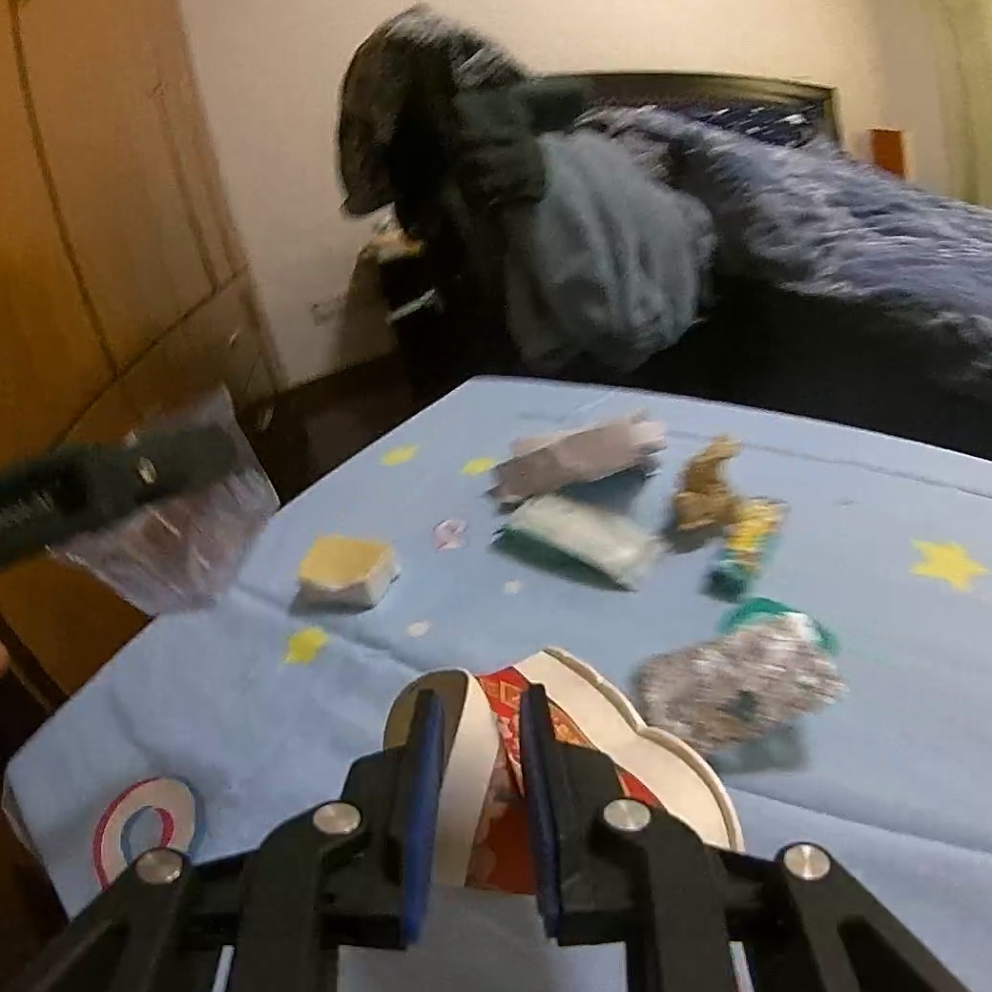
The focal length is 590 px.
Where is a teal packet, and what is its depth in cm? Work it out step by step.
Location: (577, 538)
Edge pixels: (517, 508), (651, 563)
Apparent size = √((651 - 517)² + (563 - 508)²) = 145 px
Physical size ≈ 8.5 cm
Depth = focal length · physical size / apparent size = 590 · 8.5 / 145 = 34.6 cm
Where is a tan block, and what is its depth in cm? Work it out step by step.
Location: (347, 572)
Edge pixels: (299, 569), (395, 576)
Apparent size = √((395 - 299)² + (576 - 569)²) = 96 px
Physical size ≈ 5.7 cm
Depth = focal length · physical size / apparent size = 590 · 5.7 / 96 = 35.0 cm
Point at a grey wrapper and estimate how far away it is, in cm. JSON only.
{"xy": [577, 456], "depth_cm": 33.9}
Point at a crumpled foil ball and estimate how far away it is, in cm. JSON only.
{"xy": [739, 686], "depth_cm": 21.5}
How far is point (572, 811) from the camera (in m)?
0.078
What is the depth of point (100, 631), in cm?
41.6
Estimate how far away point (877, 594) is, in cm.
25.3
